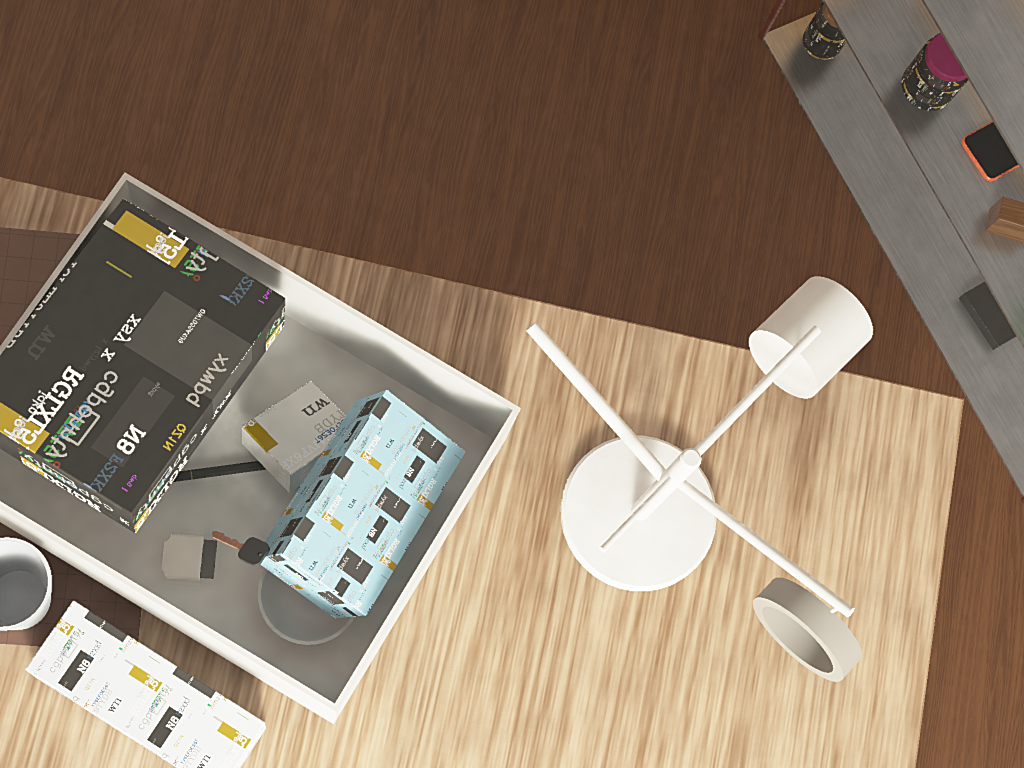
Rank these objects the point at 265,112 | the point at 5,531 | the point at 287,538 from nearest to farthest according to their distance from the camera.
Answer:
the point at 287,538 → the point at 5,531 → the point at 265,112

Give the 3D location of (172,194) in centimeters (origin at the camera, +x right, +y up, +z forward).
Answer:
(-50.4, 28.1, 262.0)

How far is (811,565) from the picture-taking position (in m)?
1.636

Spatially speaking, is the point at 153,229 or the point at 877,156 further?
the point at 877,156

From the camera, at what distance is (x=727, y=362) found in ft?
5.510

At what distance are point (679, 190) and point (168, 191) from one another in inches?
30.50

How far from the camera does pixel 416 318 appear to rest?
5.428 ft

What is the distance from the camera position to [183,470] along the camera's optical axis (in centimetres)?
158.6

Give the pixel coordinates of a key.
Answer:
(247, 549)

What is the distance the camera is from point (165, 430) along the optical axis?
1.440 meters

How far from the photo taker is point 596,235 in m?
2.683

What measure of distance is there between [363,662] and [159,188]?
53.03 inches

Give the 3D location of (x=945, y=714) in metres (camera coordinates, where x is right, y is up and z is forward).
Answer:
(0.627, -0.478, 2.550)

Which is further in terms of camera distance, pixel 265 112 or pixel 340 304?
pixel 265 112

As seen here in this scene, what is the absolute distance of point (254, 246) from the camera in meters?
1.654

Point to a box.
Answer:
[361, 505]

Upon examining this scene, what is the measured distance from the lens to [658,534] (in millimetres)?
1613

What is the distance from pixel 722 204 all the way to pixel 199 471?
134.0 centimetres

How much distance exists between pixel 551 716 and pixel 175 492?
0.391 m
